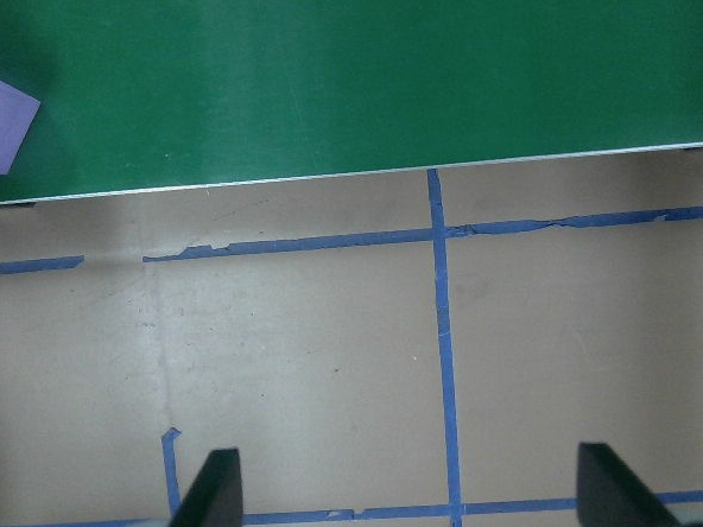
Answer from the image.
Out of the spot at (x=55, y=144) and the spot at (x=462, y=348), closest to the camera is the spot at (x=55, y=144).
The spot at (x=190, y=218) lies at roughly 18.4 inches from the camera.
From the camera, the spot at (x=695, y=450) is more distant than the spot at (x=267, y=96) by 3.0 inches.
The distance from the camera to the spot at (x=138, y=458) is 19.5 inches.
